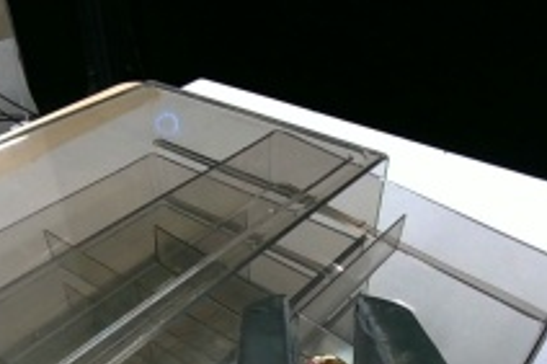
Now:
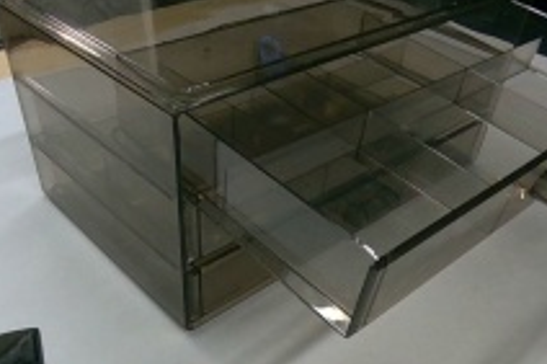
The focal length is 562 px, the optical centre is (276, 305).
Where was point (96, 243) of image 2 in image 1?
out of view
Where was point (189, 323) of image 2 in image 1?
out of view
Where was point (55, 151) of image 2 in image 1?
out of view
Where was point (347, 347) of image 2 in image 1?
out of view
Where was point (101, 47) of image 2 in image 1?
out of view
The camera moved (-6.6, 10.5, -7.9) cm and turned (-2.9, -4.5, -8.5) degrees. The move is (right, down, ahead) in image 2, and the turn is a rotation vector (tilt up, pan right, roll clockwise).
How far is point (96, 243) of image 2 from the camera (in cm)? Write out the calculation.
Match in image 1: out of view, so can't triangulate
Depth: about 28.3 cm
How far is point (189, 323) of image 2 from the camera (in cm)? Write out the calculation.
Match in image 1: out of view, so can't triangulate
Depth: about 24.8 cm
